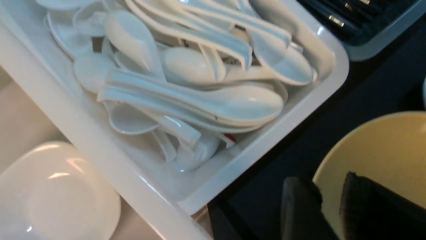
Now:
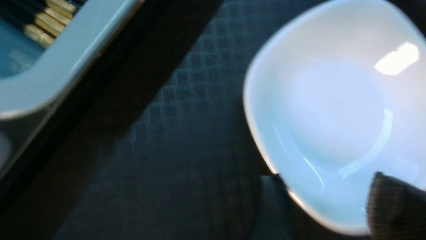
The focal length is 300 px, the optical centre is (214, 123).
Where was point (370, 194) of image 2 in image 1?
on the gripper
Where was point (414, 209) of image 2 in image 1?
on the gripper
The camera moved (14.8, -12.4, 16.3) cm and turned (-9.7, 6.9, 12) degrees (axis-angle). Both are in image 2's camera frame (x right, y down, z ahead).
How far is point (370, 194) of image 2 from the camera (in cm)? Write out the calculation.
Match in image 1: it moves with the camera, so can't triangulate
Depth ≈ 11.0 cm
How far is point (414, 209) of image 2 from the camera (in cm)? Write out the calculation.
Match in image 1: it moves with the camera, so can't triangulate
Depth ≈ 9.4 cm
